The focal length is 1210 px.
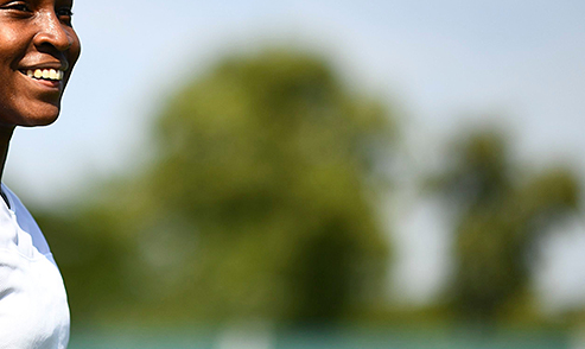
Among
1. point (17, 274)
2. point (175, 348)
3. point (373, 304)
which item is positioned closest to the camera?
point (17, 274)

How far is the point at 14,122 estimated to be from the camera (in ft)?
6.76

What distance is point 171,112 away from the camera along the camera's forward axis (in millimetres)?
45931

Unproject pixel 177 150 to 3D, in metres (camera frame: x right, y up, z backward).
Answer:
(-4.34, 0.92, -45.39)

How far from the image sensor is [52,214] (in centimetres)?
4477

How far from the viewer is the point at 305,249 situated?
44248mm

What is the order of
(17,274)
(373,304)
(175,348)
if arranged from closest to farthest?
(17,274), (175,348), (373,304)

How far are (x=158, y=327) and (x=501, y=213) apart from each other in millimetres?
13273

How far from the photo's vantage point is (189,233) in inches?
1770

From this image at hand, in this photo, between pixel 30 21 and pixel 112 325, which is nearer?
pixel 30 21

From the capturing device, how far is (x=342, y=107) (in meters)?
47.4

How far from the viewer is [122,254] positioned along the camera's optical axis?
1789 inches

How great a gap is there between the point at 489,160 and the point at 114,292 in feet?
48.6

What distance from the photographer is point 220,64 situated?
47.9 m

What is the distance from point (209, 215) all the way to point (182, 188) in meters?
1.43

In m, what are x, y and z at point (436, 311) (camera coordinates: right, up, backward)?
(5.06, -4.85, -43.27)

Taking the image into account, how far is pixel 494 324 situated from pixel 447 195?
17.5 feet

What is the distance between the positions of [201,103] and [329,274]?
803 cm

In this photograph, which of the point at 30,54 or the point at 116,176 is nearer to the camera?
the point at 30,54

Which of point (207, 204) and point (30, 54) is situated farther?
point (207, 204)

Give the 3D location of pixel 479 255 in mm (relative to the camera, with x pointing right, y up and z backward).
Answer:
(6738, -2932, -44256)

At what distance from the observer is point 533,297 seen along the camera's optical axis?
43553 millimetres

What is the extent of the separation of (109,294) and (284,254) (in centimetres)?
700
